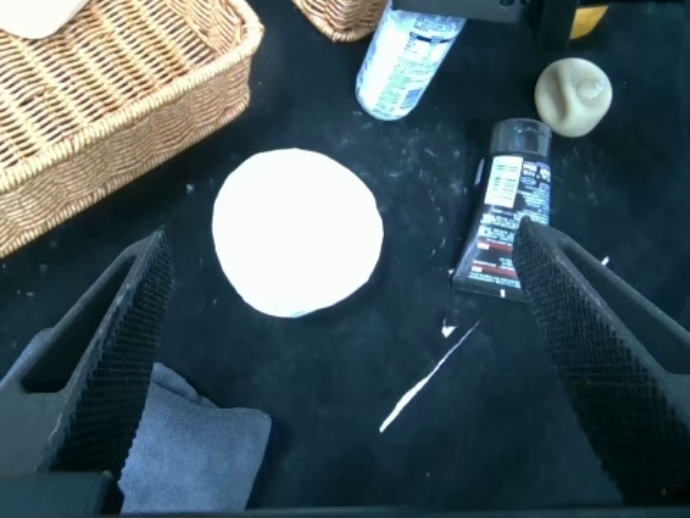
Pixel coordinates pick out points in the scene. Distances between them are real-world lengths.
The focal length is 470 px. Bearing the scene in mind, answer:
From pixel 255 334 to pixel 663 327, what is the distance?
0.233 meters

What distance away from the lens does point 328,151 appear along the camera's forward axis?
34.5cm

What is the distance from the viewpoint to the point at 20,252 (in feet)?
0.859

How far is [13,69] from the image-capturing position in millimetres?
287

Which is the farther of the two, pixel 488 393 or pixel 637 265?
pixel 637 265

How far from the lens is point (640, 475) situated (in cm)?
8.1

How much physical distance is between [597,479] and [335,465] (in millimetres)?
177

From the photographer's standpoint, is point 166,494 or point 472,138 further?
point 472,138

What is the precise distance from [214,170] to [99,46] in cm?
12.1

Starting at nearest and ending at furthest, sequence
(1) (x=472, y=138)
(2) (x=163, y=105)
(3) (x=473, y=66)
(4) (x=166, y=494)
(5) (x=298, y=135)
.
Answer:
(4) (x=166, y=494) → (2) (x=163, y=105) → (5) (x=298, y=135) → (1) (x=472, y=138) → (3) (x=473, y=66)

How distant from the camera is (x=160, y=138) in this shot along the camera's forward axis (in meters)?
0.278

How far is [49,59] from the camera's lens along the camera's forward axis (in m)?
0.296

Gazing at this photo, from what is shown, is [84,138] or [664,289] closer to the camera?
[84,138]

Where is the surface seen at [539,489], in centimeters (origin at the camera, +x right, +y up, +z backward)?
(12.3, -14.7, -30.5)

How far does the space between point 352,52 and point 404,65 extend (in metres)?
0.087

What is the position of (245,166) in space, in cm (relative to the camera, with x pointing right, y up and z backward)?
(-6.1, 5.6, -27.6)

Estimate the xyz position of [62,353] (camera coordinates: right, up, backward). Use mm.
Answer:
(-48, -16, -75)

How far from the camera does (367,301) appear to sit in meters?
0.316

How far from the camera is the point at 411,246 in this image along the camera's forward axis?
0.339 metres

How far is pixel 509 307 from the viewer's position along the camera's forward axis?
1.135 ft

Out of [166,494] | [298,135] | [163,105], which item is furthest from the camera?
[298,135]

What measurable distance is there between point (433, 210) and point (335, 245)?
10.5 centimetres

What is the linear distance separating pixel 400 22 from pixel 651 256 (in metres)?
0.282
